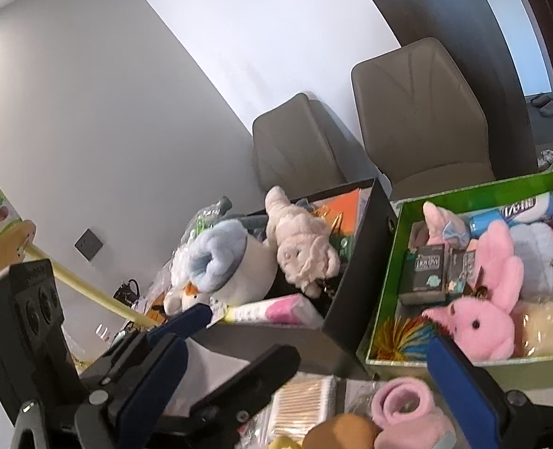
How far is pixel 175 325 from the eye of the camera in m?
0.187

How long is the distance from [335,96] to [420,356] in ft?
3.714

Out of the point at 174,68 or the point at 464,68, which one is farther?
the point at 174,68

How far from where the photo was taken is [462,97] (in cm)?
72.4

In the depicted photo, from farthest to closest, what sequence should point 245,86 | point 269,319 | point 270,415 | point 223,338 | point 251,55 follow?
point 245,86 > point 251,55 > point 223,338 > point 270,415 > point 269,319

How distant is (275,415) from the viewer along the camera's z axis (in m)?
0.259

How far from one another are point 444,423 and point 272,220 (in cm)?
24.7

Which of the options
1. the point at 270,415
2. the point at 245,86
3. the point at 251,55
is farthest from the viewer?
the point at 245,86

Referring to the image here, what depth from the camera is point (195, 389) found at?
0.398 meters

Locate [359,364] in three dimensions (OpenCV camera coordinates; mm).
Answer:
(71, 122, 221)

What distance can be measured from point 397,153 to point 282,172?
54.1 cm

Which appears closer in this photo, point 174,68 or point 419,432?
point 419,432

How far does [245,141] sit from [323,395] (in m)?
1.337

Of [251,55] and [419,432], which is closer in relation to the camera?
[419,432]

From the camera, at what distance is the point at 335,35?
92.0cm

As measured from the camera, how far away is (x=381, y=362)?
0.597 ft

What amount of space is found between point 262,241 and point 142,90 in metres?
1.107

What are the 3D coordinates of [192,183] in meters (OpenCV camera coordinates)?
(-0.364, -0.180, 1.188)

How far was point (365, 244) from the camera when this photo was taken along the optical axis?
0.263 m

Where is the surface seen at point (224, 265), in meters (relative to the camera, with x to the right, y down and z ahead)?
(-0.049, 0.038, 0.267)

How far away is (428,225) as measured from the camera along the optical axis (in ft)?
0.928

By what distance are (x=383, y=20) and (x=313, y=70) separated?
370 millimetres

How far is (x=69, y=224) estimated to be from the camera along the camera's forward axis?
813 millimetres
